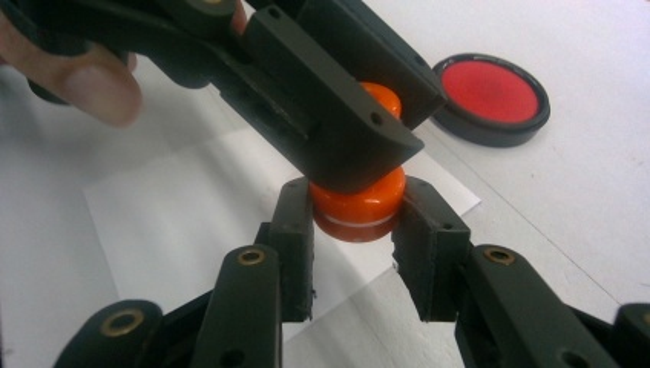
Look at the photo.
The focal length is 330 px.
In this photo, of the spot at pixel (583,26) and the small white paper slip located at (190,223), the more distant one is the spot at pixel (583,26).
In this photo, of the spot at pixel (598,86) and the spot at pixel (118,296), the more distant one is the spot at pixel (598,86).
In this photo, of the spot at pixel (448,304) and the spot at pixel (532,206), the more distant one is the spot at pixel (532,206).
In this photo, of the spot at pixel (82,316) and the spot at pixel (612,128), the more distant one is the spot at pixel (612,128).
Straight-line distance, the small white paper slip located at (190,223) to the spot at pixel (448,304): 11.1 centimetres.
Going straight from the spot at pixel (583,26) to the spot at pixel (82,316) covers 37.2 centimetres.
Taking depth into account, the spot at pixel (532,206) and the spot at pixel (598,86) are 12.7 centimetres apart.
